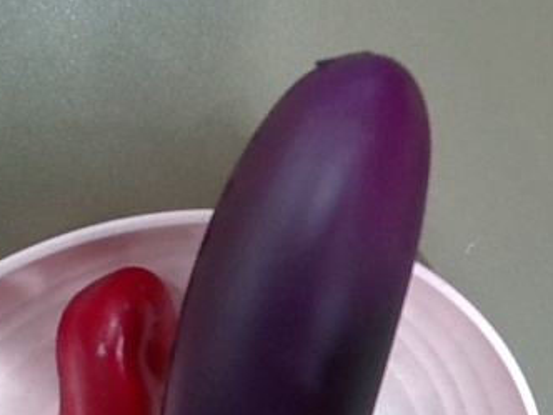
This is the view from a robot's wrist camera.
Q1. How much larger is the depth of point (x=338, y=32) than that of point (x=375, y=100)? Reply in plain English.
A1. 0.073 metres.

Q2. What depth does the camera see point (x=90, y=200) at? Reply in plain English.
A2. I'd estimate 0.163 metres.

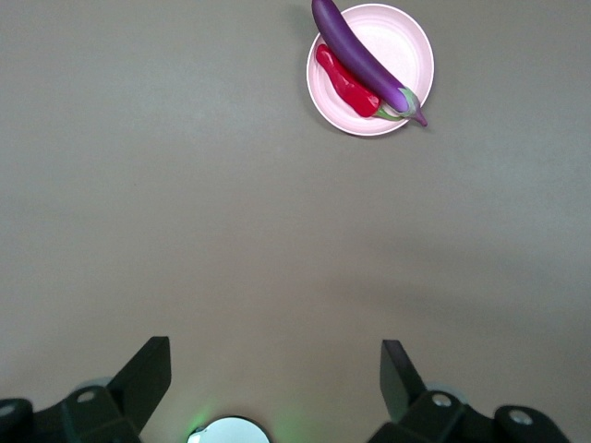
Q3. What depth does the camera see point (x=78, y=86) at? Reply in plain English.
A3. I'd estimate 0.613 metres.

